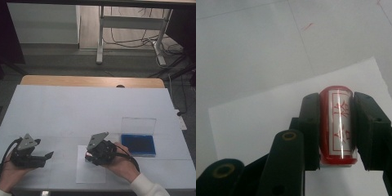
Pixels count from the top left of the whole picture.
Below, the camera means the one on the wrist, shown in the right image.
The red cylindrical stamp at (x=337, y=126) from the spot at (x=319, y=8), distance?
14.2 centimeters.
Depth of the white paper sheet at (x=254, y=118) from the viewer?
14.7 centimeters.
Please identify which of the spot at (x=278, y=68) and the red cylindrical stamp at (x=337, y=126) is nearest the camera.
The red cylindrical stamp at (x=337, y=126).
Looking at this photo, would you say the spot at (x=243, y=135) is nearer to the camera than the spot at (x=307, y=17)? Write 1 for yes and 0 for no.
1
In this picture, how far from the camera is the spot at (x=235, y=96)?
15.5 centimeters.
